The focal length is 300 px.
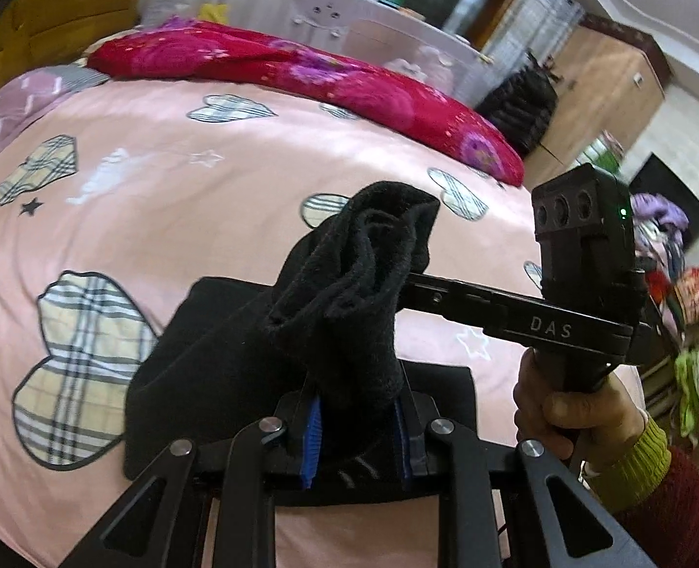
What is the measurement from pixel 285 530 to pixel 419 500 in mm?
131

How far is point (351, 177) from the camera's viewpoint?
557 millimetres

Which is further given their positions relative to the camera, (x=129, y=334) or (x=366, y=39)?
(x=366, y=39)

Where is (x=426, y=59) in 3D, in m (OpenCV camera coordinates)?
(0.428, -1.288, 1.338)

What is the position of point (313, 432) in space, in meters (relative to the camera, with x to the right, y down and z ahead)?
(-0.011, 0.043, 0.080)

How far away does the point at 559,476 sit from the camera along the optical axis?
0.159 ft

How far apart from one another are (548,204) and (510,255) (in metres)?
0.55

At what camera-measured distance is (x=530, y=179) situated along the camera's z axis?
2011 mm

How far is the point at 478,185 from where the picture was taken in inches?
33.60

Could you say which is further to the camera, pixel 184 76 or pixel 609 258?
pixel 184 76

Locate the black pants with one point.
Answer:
(352, 276)

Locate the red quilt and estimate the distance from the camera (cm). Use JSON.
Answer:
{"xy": [314, 80], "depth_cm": 74.5}

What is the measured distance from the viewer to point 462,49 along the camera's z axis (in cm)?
127.9

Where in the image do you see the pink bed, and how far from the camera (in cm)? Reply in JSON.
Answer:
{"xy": [168, 197], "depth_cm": 35.4}

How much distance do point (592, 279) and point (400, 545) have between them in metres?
0.27

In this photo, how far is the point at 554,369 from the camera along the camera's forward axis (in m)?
0.15

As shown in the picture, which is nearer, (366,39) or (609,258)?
(609,258)

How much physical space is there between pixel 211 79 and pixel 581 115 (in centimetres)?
239.3

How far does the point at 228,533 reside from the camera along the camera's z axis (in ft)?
0.13

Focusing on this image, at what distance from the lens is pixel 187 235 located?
329 millimetres
